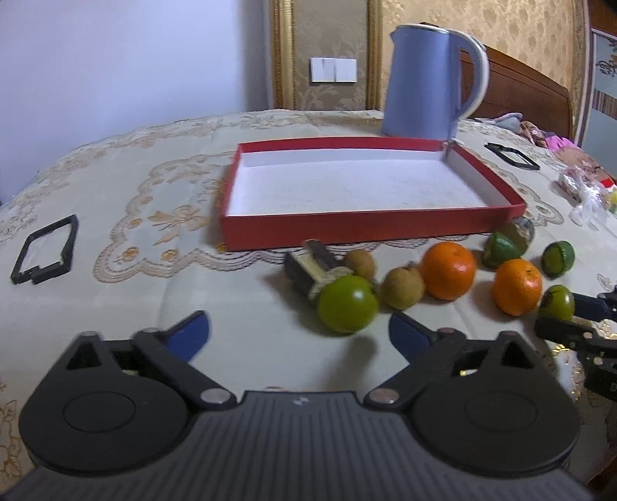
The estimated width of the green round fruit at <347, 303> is 3.6 cm.
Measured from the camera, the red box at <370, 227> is 23.2 cm away.
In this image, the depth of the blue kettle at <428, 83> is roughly 40.6 cm.
